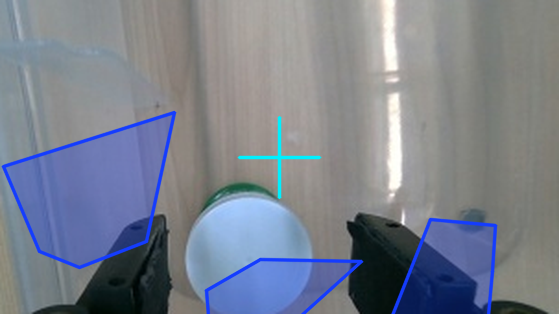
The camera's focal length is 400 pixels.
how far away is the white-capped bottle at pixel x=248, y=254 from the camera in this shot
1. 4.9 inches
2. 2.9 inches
1
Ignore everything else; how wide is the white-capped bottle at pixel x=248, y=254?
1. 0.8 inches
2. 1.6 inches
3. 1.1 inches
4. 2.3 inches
2
